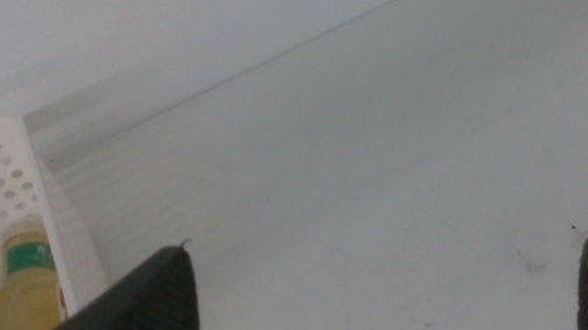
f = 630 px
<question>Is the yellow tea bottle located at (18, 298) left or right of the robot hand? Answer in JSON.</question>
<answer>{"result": "left"}</answer>
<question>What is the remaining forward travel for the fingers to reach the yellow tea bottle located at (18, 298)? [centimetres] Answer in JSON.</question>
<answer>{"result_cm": 28.2}</answer>
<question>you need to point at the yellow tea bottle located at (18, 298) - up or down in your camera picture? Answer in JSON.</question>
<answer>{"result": "down"}</answer>
